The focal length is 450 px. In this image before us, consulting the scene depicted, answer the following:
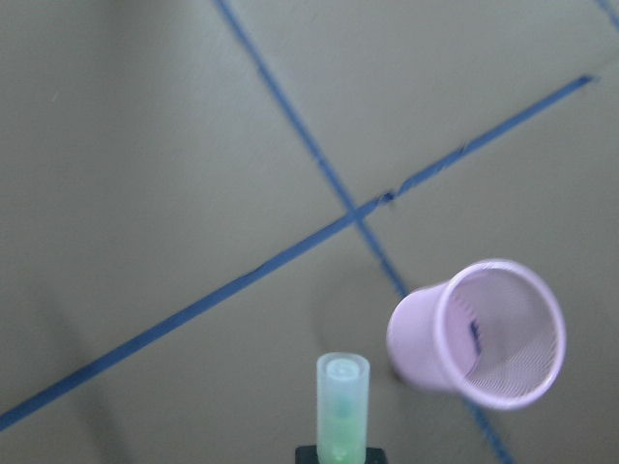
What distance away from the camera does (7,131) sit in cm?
35.2

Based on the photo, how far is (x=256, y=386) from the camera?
34.4 cm

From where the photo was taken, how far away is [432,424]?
36.1 cm

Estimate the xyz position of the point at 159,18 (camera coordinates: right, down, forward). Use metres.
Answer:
(-0.133, -0.190, 0.395)

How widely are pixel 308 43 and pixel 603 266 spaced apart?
34.6 cm

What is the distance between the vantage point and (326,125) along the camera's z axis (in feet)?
1.32

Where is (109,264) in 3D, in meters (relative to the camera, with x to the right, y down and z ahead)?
(-0.153, 0.023, 0.344)

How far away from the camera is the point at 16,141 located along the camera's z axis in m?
0.35

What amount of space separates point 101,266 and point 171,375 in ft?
0.32

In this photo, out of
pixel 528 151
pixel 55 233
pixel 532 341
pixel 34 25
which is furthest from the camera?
pixel 528 151

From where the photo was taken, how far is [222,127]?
38.5 cm

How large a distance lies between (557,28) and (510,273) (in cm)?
32.1

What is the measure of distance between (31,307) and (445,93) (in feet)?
1.30

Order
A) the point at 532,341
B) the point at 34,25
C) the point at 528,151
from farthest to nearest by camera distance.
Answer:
the point at 528,151 → the point at 34,25 → the point at 532,341

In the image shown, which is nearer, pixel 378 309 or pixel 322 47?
pixel 378 309

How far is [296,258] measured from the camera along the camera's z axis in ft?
1.22

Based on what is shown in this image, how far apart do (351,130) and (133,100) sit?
7.40 inches

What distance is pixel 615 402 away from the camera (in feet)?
1.29

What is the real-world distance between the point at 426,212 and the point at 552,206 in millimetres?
130

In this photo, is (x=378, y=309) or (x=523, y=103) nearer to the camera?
(x=378, y=309)

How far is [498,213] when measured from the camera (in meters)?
0.41

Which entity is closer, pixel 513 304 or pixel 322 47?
pixel 513 304

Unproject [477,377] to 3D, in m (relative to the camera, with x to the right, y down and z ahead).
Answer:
(0.129, 0.110, 0.346)
